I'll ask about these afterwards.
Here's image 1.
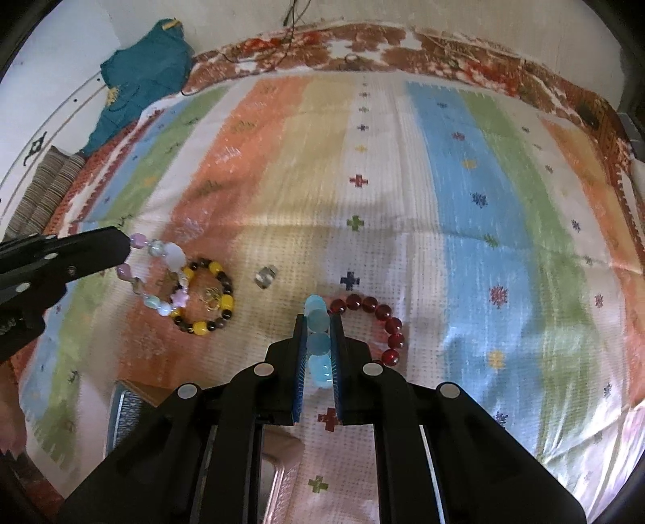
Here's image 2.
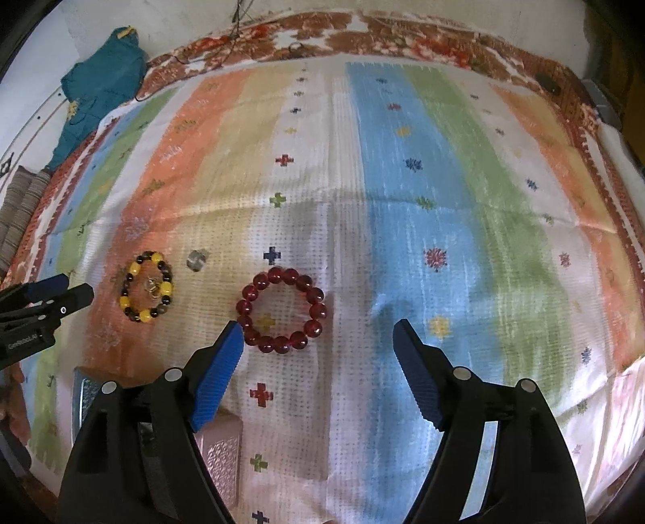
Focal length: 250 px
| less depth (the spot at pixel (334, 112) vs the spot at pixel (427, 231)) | the spot at pixel (427, 231) |
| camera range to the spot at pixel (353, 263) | 20.3 cm |
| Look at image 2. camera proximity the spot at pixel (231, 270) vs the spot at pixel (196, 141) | the spot at pixel (231, 270) |
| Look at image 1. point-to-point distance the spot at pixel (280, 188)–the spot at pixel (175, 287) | 16.0 cm |
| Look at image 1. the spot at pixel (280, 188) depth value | 27.0 cm |
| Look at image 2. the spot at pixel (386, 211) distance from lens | 22.1 cm |
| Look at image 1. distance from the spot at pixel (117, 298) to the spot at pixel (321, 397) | 26.7 cm |
